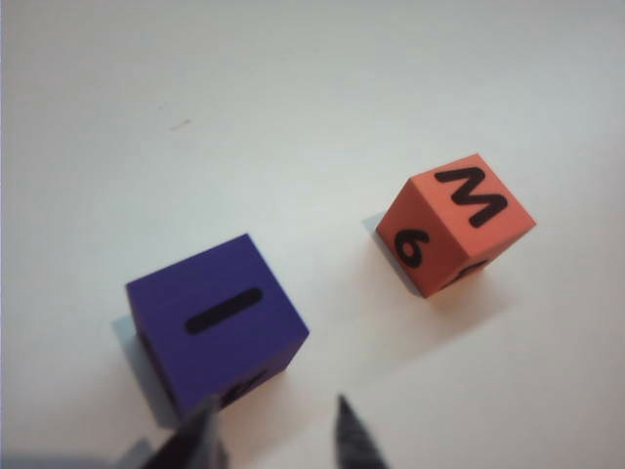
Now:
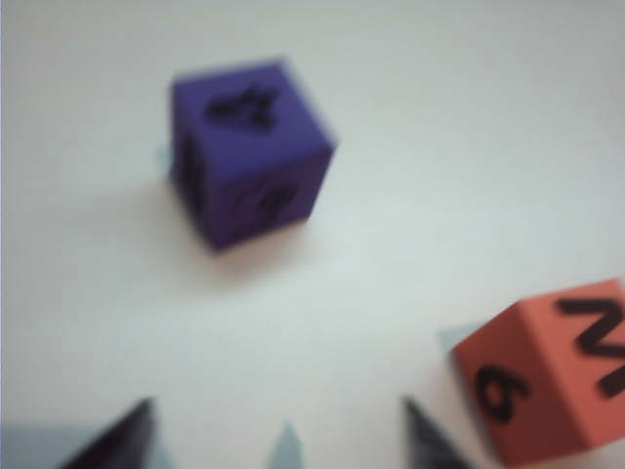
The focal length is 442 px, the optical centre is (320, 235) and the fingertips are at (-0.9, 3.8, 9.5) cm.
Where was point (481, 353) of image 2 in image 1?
[395, 224]
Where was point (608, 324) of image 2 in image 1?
[474, 183]
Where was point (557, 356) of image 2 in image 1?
[440, 209]
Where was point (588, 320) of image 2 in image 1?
[459, 182]
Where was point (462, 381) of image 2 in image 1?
[386, 248]
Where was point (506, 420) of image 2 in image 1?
[418, 264]
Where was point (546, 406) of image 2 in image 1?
[439, 244]
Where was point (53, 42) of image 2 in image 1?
out of view
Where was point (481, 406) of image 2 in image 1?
[401, 260]
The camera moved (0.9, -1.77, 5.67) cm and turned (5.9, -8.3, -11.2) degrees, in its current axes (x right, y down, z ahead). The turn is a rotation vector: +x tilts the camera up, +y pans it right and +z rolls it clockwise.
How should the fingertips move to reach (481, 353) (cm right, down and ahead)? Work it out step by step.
Same point in image 1: (395, 224)
Lens distortion: small
Corrected for the turn = (395, 224) rotated by (-5.9, 8.3, 11.2) degrees = (459, 292)
Disparity in y = 292 - 353 = -61 px
Pixels from centre = 292 - 235 = 57 px
Depth = (focal length * move down - pixels from centre * move ahead) / disparity = (442 * (-1.77) - 57 * 5.67) / (-61) = (-782.34 - 323.19) / (-61) = -1105.53 / (-61) = 18.1 cm
Right of the camera = (x - centre x) * depth / focal length = (481 - 320) * 18.1 / 442 = 6.6 cm
Down from the camera = (y - centre y) * depth / focal length = (353 - 235) * 18.1 / 442 = 4.8 cm
Offset = (right, down, depth) - fingertips = (6.6, 4.8, 18.1) - (-0.9, 3.8, 9.5) = (7.5, 1.0, 8.6) cm
Between the fingers? no
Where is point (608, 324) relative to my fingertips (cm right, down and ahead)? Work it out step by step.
Same point in image 1: (474, 183)
Lens distortion: small
Corrected for the turn = (474, 183) rotated by (-5.9, 8.3, 11.2) degrees = (552, 266)
Disparity in y = 266 - 324 = -58 px
Pixels from centre = 266 - 235 = 31 px
Depth = (focal length * move down - pixels from centre * move ahead) / disparity = (442 * (-1.77) - 31 * 5.67) / (-58) = (-782.34 - 175.77) / (-58) = -958.11 / (-58) = 16.5 cm
Right of the camera = (x - centre x) * depth / focal length = (608 - 320) * 16.5 / 442 = 10.8 cm
Down from the camera = (y - centre y) * depth / focal length = (324 - 235) * 16.5 / 442 = 3.3 cm
Offset = (right, down, depth) - fingertips = (10.8, 3.3, 16.5) - (-0.9, 3.8, 9.5) = (11.7, -0.5, 7.0) cm
Between the fingers? no
